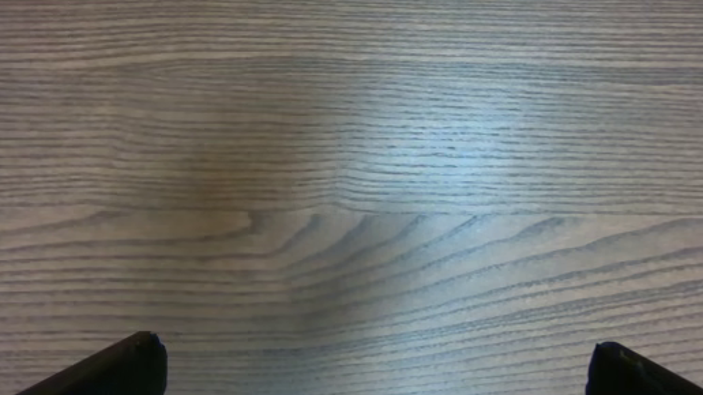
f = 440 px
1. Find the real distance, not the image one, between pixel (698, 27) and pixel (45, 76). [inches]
15.1in.
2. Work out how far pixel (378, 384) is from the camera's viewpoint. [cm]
26.5cm.
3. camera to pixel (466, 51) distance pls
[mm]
256mm.
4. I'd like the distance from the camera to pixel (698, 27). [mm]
254mm.
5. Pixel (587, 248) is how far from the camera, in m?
0.261m.
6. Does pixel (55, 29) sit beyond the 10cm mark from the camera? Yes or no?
Yes.
